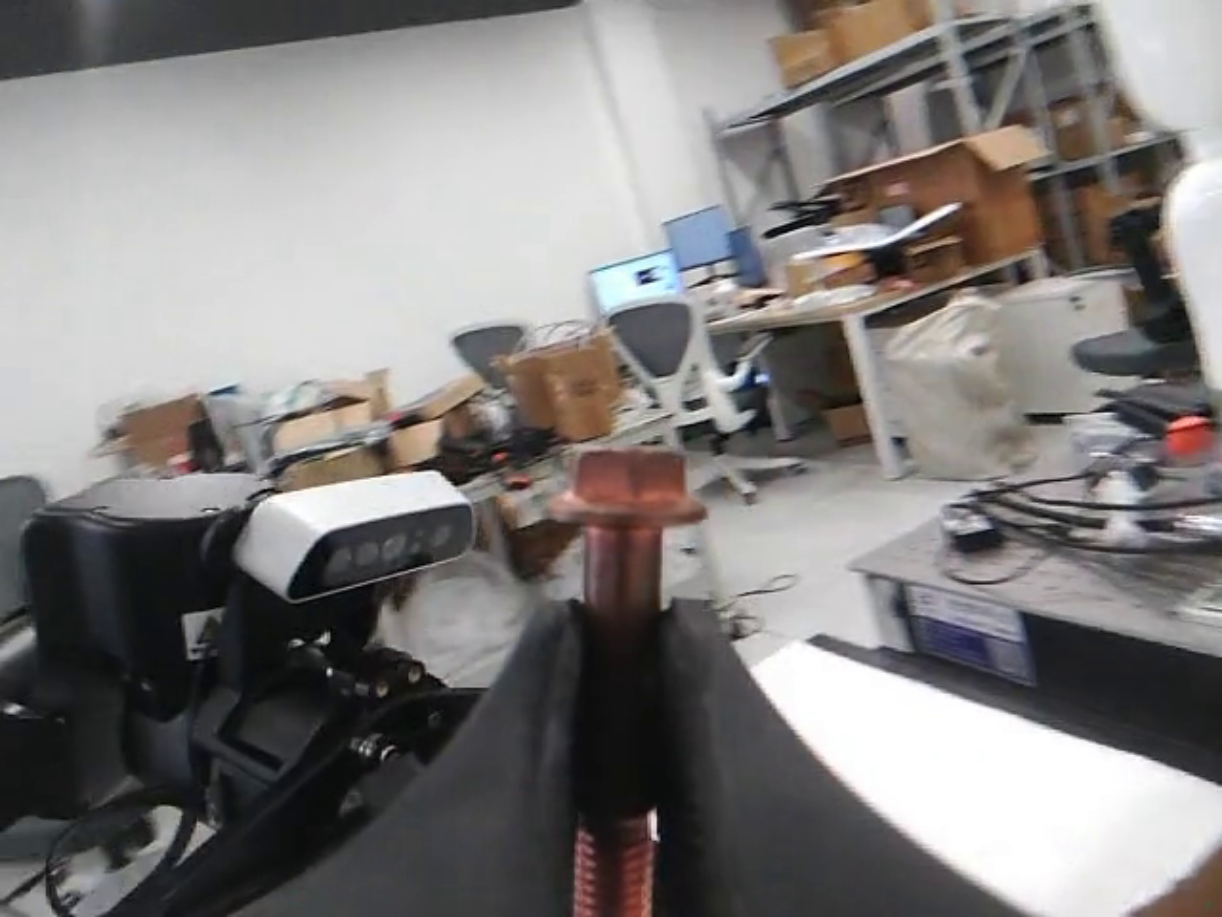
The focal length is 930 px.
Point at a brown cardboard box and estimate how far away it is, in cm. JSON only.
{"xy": [804, 56], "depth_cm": 408.6}
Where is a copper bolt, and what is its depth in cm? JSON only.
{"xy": [631, 491], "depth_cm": 10.6}
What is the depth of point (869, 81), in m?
4.132
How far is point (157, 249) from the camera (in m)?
3.399
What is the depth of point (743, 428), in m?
3.764
